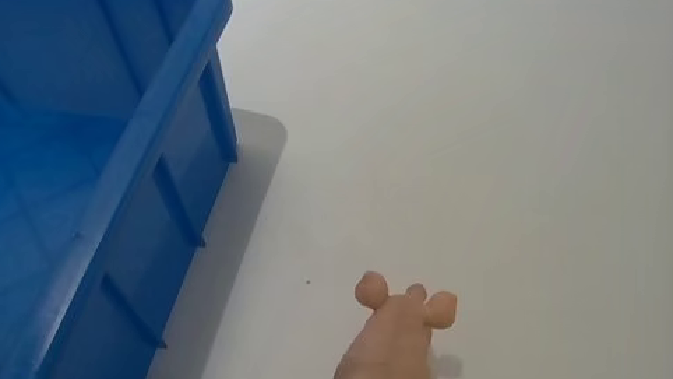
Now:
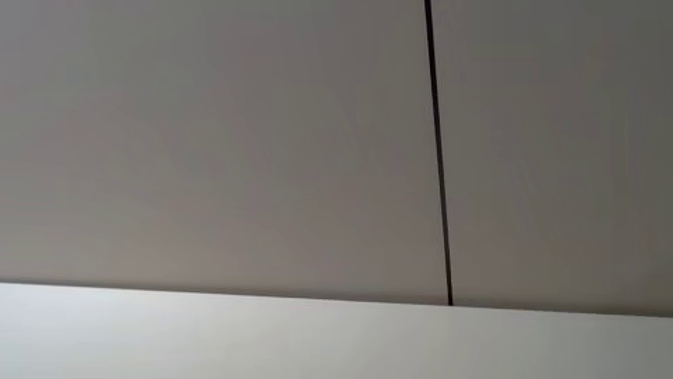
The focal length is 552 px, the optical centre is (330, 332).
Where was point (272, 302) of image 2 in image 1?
out of view
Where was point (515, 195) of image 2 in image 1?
out of view
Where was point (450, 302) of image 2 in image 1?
out of view
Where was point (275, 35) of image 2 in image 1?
out of view
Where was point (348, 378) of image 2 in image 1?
out of view
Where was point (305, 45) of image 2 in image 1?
out of view
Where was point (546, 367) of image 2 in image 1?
out of view
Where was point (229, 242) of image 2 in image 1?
out of view
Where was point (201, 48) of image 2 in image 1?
out of view
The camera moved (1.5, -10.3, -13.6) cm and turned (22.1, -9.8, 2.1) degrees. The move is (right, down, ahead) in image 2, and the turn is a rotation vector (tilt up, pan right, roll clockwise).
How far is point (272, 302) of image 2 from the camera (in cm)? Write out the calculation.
In image 1: out of view, so can't triangulate
Depth ≈ 60.6 cm
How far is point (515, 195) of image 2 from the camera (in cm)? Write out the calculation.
In image 1: out of view, so can't triangulate
Depth ≈ 45.1 cm
